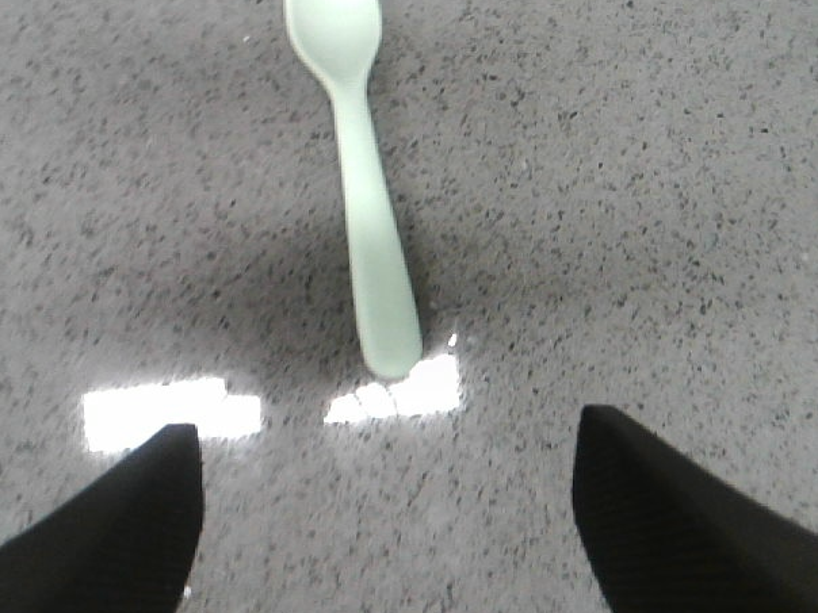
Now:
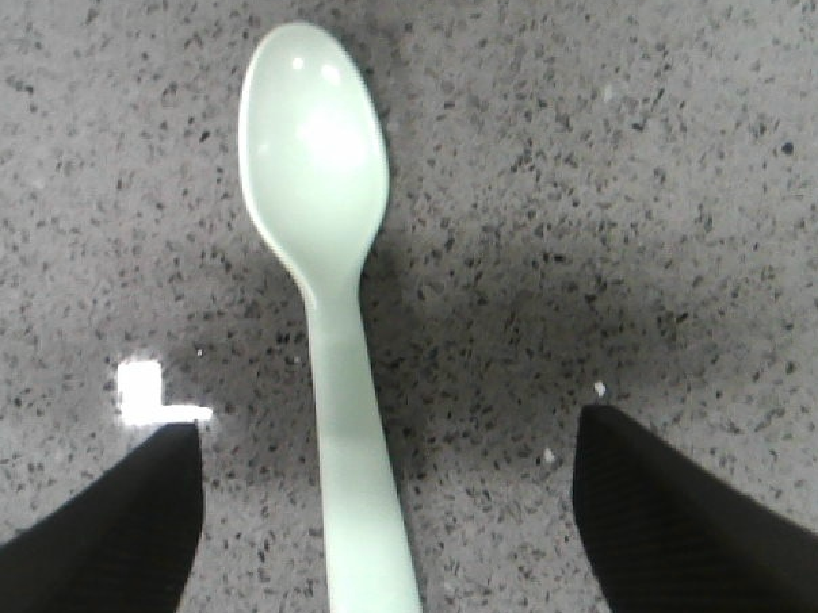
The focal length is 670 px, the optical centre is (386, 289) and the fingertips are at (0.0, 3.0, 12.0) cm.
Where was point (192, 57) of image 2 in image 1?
out of view
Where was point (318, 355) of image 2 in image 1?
[343, 135]
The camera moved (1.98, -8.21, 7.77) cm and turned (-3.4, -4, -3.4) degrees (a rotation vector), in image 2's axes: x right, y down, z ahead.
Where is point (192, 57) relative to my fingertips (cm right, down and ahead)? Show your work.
In image 1: out of view, so can't triangulate
Depth by eye ≈ 15.3 cm
Right of the camera = (x - centre x) * depth / focal length = (192 - 386) * 15.3 / 670 = -4.4 cm
Down from the camera = (y - centre y) * depth / focal length = (57 - 289) * 15.3 / 670 = -5.3 cm
From the fingertips = (right, down, depth) - fingertips = (-4.4, -5.3, 15.3) - (0.0, 3.0, 12.0) = (-4.4, -8.3, 3.3) cm
If I closed now, would that point be between the fingertips? no
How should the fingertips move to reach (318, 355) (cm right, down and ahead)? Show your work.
In image 1: (343, 135)
Lens distortion: small
Without the rotation = (343, 135) rotated by (3.4, 4, 3.4) degrees = (400, 92)
Disparity in y = 92 - 355 = -263 px
Pixels from centre = 92 - 289 = -197 px
Depth = (focal length * move down - pixels from centre * move ahead) / disparity = (670 * (-8.21) - (-197) * 7.77) / (-263) = (-5500.7 - (-1530.69)) / (-263) = -3970.01 / (-263) = 15.1 cm
Right of the camera = (x - centre x) * depth / focal length = (318 - 386) * 15.1 / 670 = -1.5 cm
Down from the camera = (y - centre y) * depth / focal length = (355 - 289) * 15.1 / 670 = 1.5 cm
From the fingertips = (right, down, depth) - fingertips = (-1.5, 1.5, 15.1) - (0.0, 3.0, 12.0) = (-1.5, -1.5, 3.1) cm
If I closed now, would that point be between the fingertips? no
